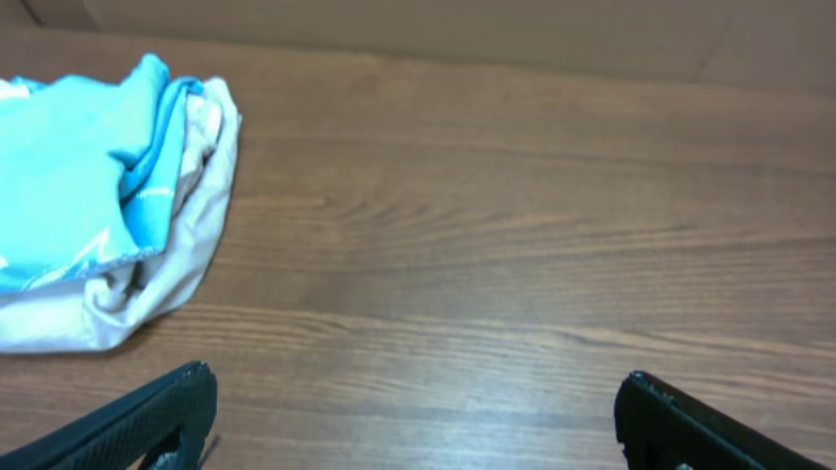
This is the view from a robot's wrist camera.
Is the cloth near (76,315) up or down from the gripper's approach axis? down
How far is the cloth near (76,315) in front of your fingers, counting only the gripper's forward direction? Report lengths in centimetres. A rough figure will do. 16 centimetres
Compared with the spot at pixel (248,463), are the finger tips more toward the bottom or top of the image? top
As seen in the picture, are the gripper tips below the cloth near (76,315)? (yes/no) yes
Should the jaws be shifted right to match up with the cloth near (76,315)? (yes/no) no
